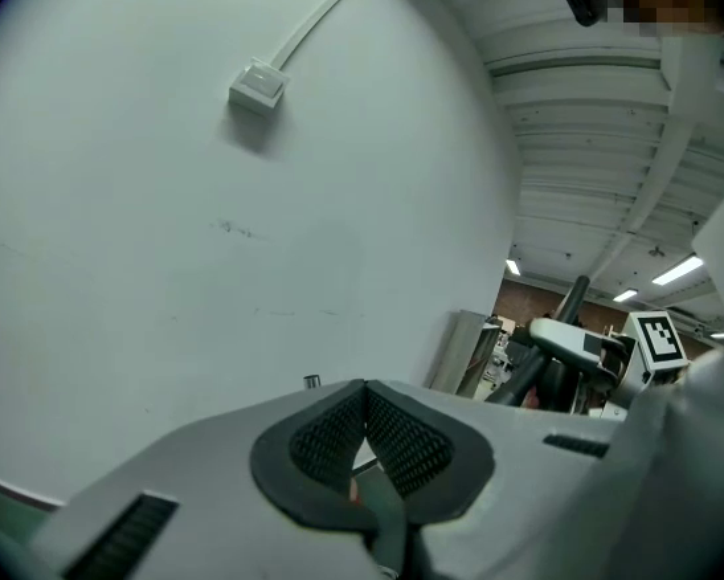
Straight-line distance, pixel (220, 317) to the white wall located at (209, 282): 7.2 centimetres.
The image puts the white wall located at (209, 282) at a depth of 32.4 centimetres.
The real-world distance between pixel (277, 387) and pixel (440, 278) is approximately 73.9 centimetres.
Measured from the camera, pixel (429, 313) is 85.7 centimetres away.
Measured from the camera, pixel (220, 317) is 35.0 centimetres away.
